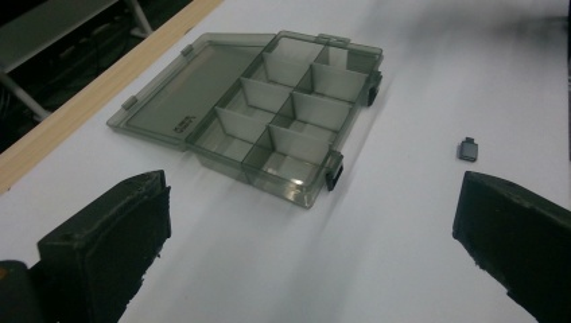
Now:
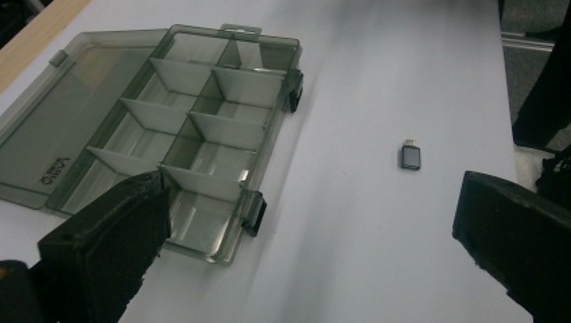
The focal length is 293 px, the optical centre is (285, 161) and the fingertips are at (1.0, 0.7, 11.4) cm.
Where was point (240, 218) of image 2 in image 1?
[326, 168]
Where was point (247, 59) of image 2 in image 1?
[334, 63]
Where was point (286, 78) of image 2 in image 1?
[369, 76]
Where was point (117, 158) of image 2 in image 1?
[234, 117]
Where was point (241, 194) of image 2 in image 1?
[329, 151]
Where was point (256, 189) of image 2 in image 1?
[339, 152]
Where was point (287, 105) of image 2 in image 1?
[366, 99]
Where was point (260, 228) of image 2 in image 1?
[336, 185]
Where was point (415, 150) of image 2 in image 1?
[473, 145]
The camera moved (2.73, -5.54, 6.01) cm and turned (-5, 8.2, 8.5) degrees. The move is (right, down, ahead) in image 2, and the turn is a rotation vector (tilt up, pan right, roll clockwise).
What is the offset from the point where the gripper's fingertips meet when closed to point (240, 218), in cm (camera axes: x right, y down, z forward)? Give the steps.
Same point in image 1: (326, 168)
Lens distortion: small
Without the rotation = (326, 168) rotated by (5, -8.2, -8.5) degrees = (283, 140)
Shift in y = 140 - 218 = -78 px
Pixels from centre = 140 - 161 = -21 px
Depth = (focal length · move down - pixels from centre · move ahead) / shift = (293 · (-5.54) - (-21) · 6.01) / (-78) = (-1623.22 - (-126.21)) / (-78) = -1497.01 / (-78) = 19.2 cm
Right of the camera = (x - centre x) · depth / focal length = (240 - 285) · 19.2 / 293 = -2.9 cm
Down from the camera = (y - centre y) · depth / focal length = (218 - 161) · 19.2 / 293 = 3.7 cm
From the fingertips = (right, down, depth) - fingertips = (-2.9, 3.7, 19.2) - (1.0, 0.7, 11.4) = (-3.9, 3.0, 7.8) cm
Is that point where the fingertips would close? no
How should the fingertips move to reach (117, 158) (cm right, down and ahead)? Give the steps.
Same point in image 1: (234, 117)
Lens distortion: small
Without the rotation = (234, 117) rotated by (5, -8.2, -8.5) degrees = (180, 100)
Shift in x = 180 - 117 = 63 px
Pixels from centre = 180 - 285 = -105 px
Depth = (focal length · move right - pixels from centre · move ahead) / shift = (293 · 2.73 - (-105) · 6.01) / 63 = (799.89 - (-631.05)) / 63 = 1430.94 / 63 = 22.7 cm
Right of the camera = (x - centre x) · depth / focal length = (117 - 285) · 22.7 / 293 = -13.0 cm
Down from the camera = (y - centre y) · depth / focal length = (158 - 161) · 22.7 / 293 = -0.2 cm
From the fingertips = (right, down, depth) - fingertips = (-13.0, -0.2, 22.7) - (1.0, 0.7, 11.4) = (-14.0, -0.9, 11.3) cm
Is that point where the fingertips would close? no
